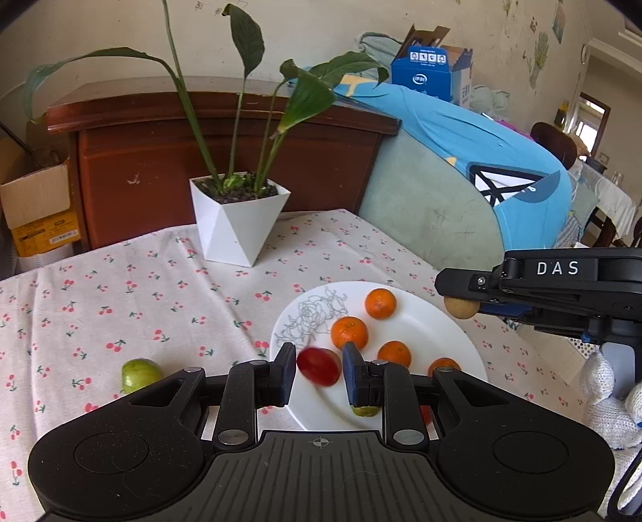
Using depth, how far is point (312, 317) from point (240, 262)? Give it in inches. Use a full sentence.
Taking depth into account, point (312, 317) and point (240, 262) are 4 in apart.
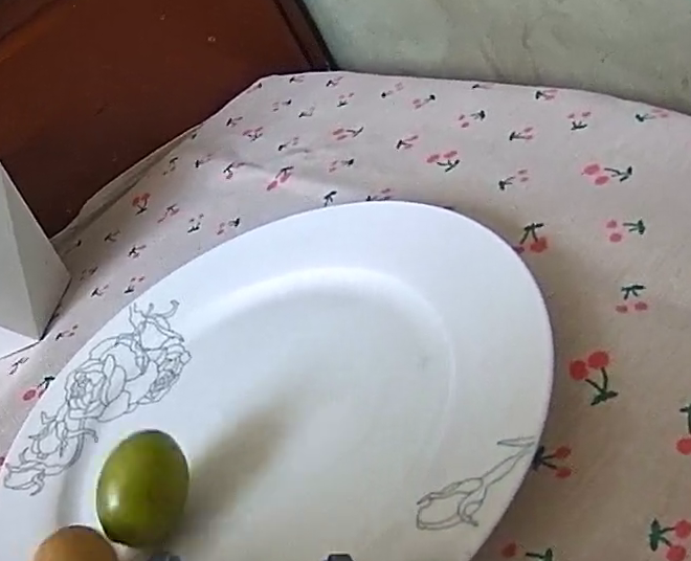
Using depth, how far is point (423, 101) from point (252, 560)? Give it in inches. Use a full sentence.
Taking depth into account, point (423, 101) and point (252, 560) are 10 in apart.
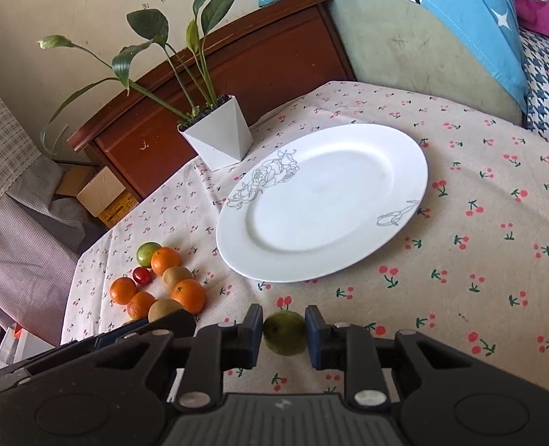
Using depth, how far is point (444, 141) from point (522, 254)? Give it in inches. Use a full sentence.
Taking depth into account, point (444, 141) and point (522, 254) are 6 in apart.
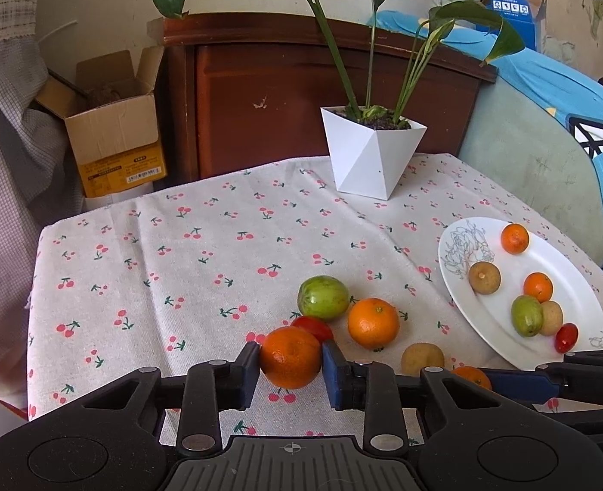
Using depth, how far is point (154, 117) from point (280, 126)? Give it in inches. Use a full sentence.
Taking depth into account, point (154, 117) and point (280, 126) are 7 in apart.
